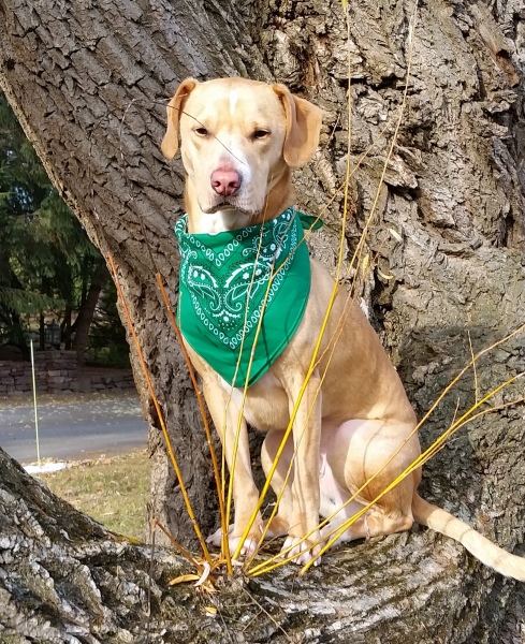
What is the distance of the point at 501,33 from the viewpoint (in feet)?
11.6

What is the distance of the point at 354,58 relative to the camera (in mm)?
3318

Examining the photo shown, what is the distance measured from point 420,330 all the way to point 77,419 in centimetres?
1162

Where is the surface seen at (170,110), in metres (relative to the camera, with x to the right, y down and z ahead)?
(-0.32, -0.74, 2.50)

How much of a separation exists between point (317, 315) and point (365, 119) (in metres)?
1.31

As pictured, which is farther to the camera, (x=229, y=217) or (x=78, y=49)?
(x=78, y=49)

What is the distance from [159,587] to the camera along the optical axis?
5.29 feet

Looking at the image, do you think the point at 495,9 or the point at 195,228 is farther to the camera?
the point at 495,9

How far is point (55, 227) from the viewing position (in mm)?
16750

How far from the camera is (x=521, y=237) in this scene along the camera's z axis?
3518mm

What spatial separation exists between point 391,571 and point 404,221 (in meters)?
1.72

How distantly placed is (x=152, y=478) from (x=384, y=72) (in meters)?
2.27

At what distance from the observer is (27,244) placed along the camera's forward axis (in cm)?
1739

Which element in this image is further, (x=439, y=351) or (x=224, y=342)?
(x=439, y=351)

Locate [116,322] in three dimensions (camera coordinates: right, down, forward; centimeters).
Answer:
(-433, 2, 2116)

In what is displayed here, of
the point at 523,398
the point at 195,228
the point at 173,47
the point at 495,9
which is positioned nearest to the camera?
the point at 523,398

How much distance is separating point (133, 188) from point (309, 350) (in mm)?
1233

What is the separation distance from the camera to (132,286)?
3.37 m

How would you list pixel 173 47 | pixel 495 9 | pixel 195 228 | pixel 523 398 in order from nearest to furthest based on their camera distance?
1. pixel 523 398
2. pixel 195 228
3. pixel 173 47
4. pixel 495 9

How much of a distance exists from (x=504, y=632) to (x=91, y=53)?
2.78m

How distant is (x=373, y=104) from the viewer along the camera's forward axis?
3342 mm

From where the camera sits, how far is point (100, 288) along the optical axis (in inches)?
771

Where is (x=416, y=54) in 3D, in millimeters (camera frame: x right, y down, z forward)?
(727, -1269, 3381)
